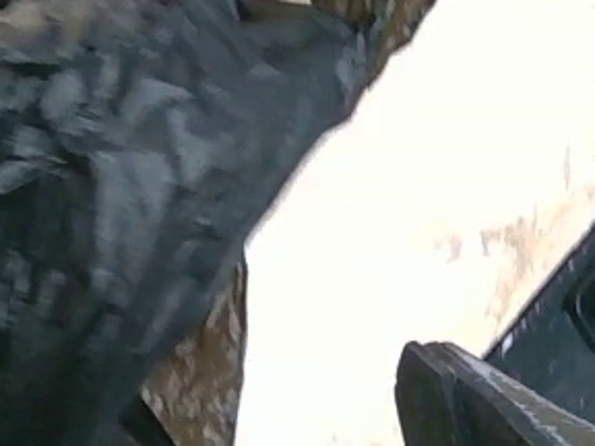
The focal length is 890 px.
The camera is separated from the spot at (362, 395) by 0.445 metres.
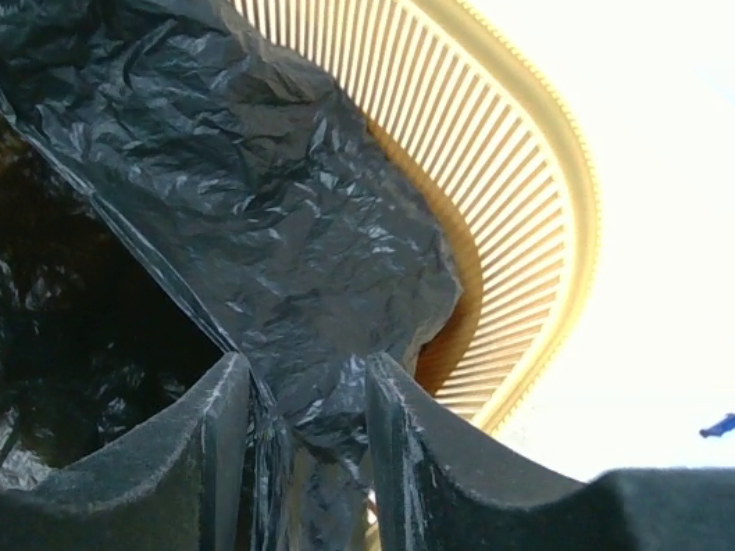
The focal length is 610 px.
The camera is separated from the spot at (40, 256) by 0.276 metres.
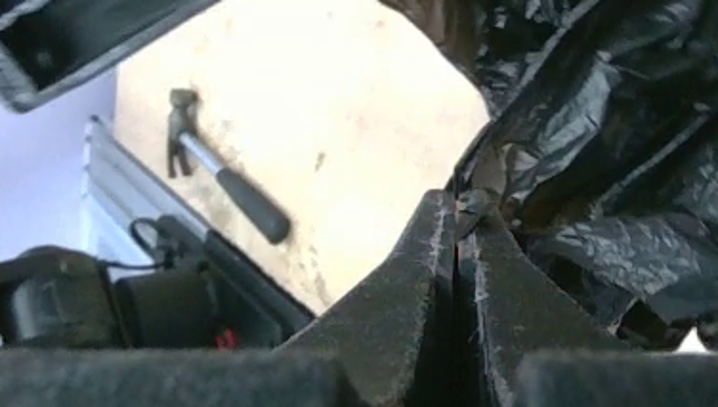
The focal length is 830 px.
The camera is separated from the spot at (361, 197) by 0.460 metres.
